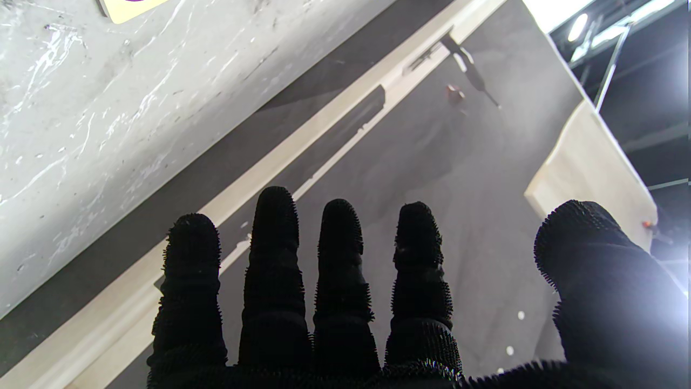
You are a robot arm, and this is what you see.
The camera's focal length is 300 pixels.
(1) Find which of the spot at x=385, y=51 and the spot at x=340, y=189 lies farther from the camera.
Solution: spot at x=385, y=51
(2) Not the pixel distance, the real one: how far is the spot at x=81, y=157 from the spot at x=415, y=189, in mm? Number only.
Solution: 581
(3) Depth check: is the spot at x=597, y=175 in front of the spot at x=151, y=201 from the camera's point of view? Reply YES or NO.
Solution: NO
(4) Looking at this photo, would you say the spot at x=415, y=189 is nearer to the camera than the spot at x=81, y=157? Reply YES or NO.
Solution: NO
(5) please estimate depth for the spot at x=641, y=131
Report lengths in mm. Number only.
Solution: 2907
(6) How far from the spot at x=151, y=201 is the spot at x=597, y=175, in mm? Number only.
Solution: 1232
